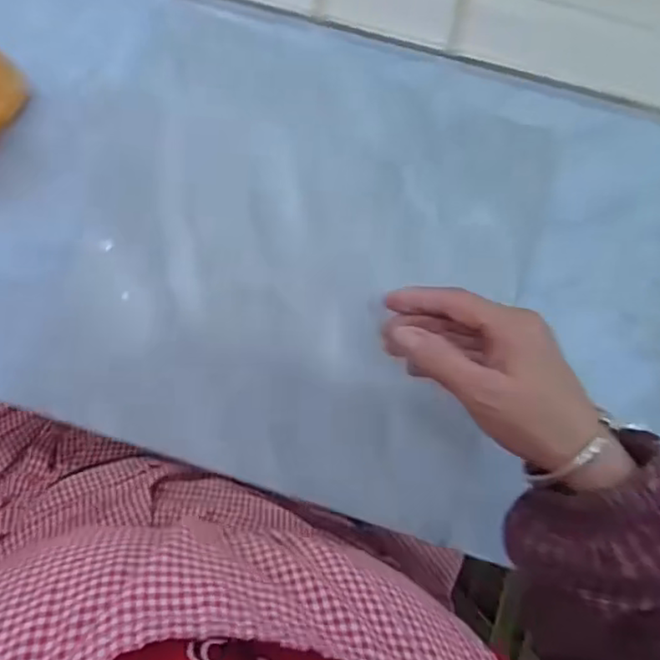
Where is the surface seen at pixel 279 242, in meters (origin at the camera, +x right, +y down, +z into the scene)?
(-0.037, -0.062, 0.415)

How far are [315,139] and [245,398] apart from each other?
0.615 feet

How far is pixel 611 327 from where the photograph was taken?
457 mm

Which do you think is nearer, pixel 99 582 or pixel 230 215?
pixel 99 582

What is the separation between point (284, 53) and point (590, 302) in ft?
0.932

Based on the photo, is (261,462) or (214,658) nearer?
(214,658)

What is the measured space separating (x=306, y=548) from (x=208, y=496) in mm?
126

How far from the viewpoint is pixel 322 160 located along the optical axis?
0.418 meters

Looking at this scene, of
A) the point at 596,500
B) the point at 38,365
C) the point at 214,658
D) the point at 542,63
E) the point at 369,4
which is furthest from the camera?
the point at 542,63

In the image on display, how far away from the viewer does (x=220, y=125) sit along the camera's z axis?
1.325 feet

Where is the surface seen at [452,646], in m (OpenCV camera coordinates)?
(0.047, 0.125, 0.254)

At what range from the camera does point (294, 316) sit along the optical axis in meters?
0.417

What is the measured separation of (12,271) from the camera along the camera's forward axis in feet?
1.277

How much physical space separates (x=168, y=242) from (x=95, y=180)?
0.067 meters

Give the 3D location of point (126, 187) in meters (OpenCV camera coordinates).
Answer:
(-0.142, -0.100, 0.400)

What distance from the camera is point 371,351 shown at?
424mm

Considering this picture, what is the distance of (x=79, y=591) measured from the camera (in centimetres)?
21.7

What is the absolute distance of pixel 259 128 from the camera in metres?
0.410

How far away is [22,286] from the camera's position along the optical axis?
1.281ft

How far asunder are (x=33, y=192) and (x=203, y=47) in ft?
0.512

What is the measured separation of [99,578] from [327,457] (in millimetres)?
215

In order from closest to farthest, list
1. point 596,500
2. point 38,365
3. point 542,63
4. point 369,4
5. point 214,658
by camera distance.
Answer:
point 214,658 < point 596,500 < point 38,365 < point 369,4 < point 542,63

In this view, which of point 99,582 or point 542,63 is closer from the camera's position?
point 99,582
